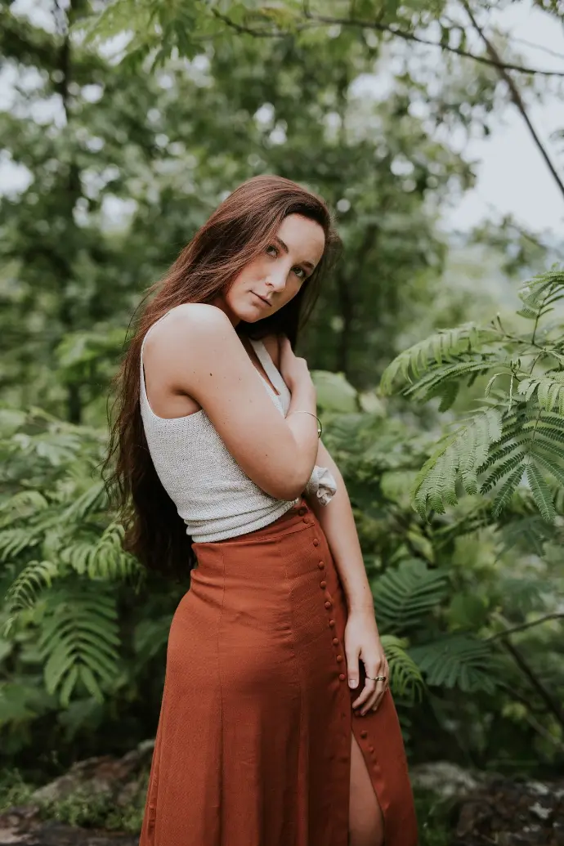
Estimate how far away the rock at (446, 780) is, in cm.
283.4
